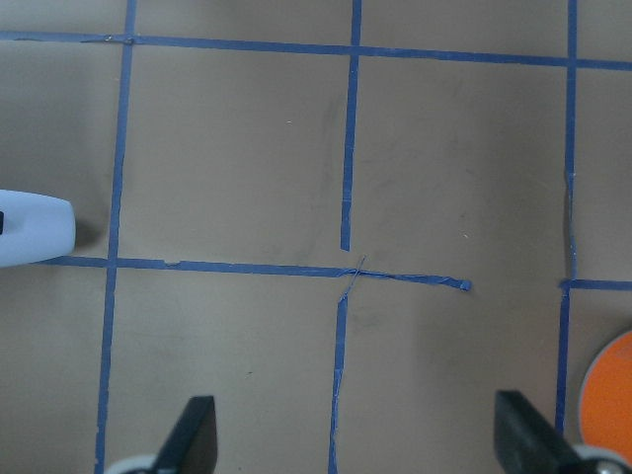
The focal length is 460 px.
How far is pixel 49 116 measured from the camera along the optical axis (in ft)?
1.598

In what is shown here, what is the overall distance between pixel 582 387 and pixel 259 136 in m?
0.434

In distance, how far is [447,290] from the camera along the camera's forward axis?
0.490 metres

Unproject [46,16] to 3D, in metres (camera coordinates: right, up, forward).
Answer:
(-0.291, 0.239, 0.490)

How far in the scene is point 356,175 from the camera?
19.33 inches

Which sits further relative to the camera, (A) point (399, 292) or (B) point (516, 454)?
(A) point (399, 292)

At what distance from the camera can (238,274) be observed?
1.597 ft

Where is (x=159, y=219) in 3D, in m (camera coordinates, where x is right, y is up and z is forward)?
(-0.167, 0.020, 0.487)

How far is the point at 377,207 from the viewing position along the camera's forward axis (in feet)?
1.610

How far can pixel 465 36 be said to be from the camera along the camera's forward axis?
49.6cm

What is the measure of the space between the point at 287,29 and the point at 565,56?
0.994ft

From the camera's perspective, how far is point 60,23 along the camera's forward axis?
0.490 meters

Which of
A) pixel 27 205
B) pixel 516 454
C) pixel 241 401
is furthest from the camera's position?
pixel 241 401

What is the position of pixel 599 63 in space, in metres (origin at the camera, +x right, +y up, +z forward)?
(0.308, 0.191, 0.497)

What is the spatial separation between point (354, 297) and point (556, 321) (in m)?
0.219

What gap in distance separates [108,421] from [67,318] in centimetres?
11.6

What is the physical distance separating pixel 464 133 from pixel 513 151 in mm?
56

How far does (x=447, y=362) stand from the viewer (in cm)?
48.8

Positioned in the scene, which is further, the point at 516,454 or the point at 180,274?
the point at 180,274

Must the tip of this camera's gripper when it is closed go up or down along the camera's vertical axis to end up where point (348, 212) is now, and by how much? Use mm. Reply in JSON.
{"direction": "up", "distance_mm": 85}

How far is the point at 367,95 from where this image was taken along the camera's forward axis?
49.3cm

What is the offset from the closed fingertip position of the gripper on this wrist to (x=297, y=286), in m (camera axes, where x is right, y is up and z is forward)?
(-0.033, 0.007, 0.327)

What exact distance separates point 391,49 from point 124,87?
289 mm

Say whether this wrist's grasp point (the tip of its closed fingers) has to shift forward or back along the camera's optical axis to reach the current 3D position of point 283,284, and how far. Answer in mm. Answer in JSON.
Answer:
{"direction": "forward", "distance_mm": 327}

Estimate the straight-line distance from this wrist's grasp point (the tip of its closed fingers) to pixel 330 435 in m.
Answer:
0.358

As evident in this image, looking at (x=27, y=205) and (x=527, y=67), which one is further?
(x=527, y=67)

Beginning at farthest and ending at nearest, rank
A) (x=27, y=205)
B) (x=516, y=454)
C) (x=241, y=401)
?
(x=241, y=401)
(x=27, y=205)
(x=516, y=454)
